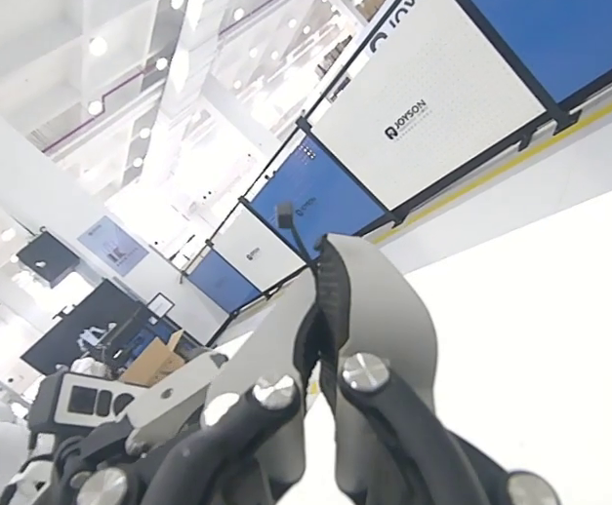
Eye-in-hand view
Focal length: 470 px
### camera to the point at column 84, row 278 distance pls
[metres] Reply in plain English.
That's 5.19 meters.

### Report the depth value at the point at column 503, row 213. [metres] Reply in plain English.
I'd estimate 2.10 meters.

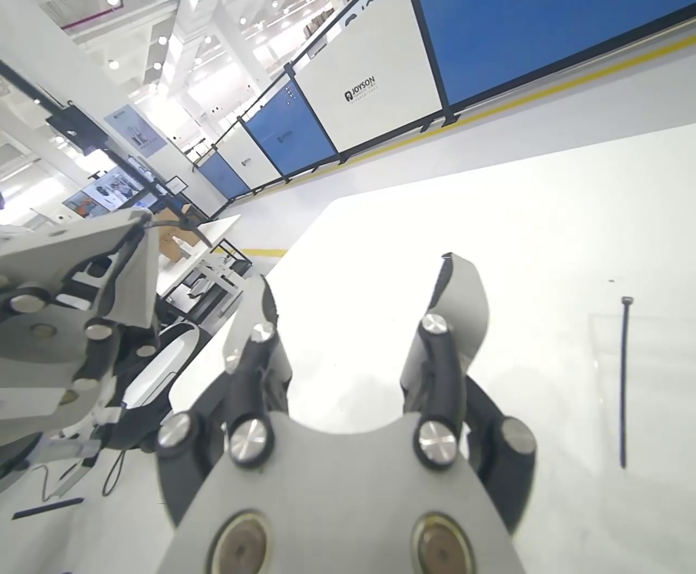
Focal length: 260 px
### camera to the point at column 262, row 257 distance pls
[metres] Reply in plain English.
That's 2.32 meters.

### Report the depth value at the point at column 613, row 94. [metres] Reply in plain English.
I'd estimate 1.28 meters.

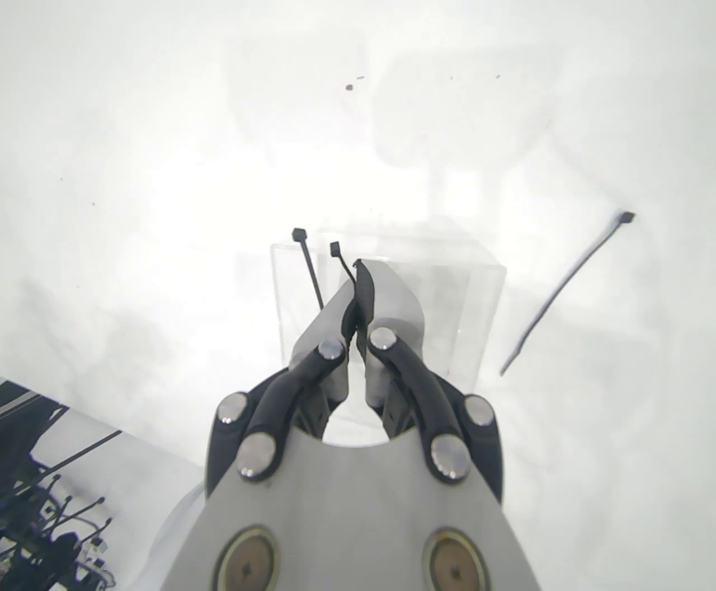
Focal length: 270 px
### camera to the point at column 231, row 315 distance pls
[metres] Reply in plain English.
That's 0.18 meters.

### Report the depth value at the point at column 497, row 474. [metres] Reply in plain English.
I'd estimate 0.06 meters.

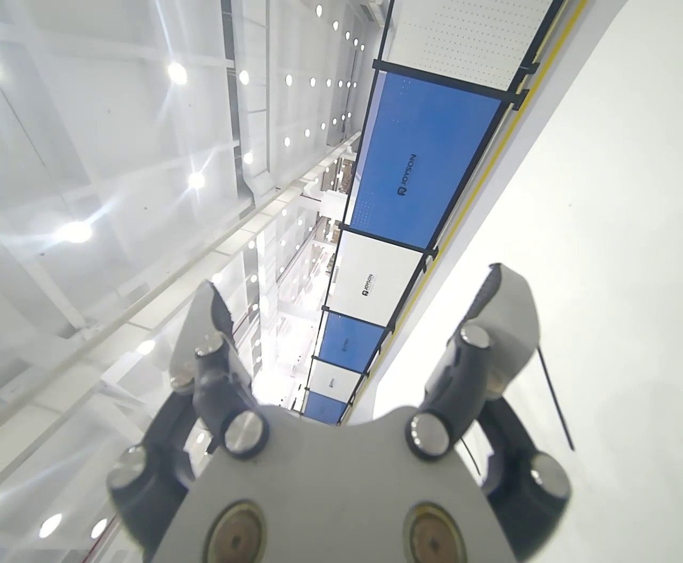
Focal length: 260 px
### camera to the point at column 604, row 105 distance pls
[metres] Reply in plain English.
That's 0.24 meters.

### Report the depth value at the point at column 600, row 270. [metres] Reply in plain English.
I'd estimate 0.20 meters.

